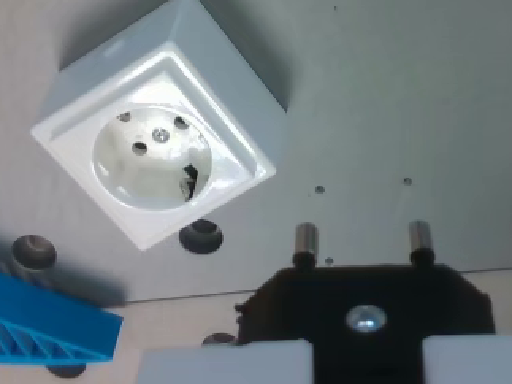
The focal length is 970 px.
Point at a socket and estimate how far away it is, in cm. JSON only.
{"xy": [162, 122], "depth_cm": 33.8}
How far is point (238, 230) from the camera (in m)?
0.398
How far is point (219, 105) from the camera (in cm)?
32.0
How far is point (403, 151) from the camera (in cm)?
38.0
